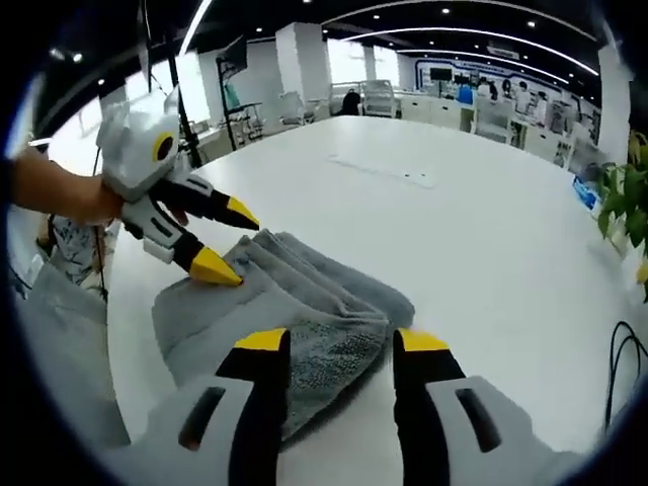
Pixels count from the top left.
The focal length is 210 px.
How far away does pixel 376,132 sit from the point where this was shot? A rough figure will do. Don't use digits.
Sixty-eight centimetres.
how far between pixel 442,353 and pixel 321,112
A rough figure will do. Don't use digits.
Three hundred forty-eight centimetres.
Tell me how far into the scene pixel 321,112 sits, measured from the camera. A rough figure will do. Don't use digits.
Two hundred ninety-three centimetres.
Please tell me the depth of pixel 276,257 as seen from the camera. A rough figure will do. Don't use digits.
Twenty centimetres.
